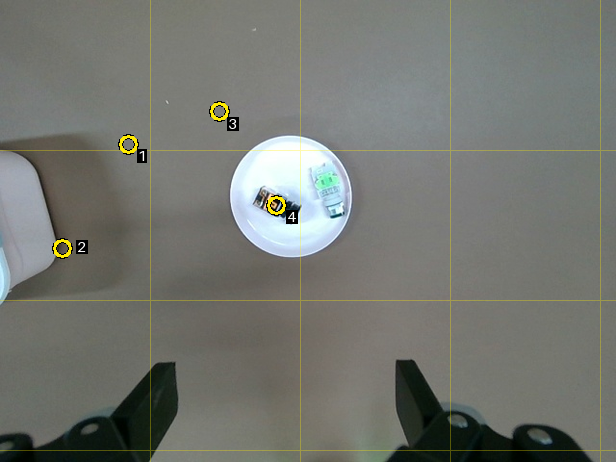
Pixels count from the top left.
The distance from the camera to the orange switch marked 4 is 54.8 centimeters.
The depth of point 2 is 61.3 centimeters.
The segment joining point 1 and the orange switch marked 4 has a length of 25.3 centimeters.
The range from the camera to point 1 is 57.4 centimeters.
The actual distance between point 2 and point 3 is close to 35.1 centimeters.
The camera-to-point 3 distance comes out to 55.9 centimeters.
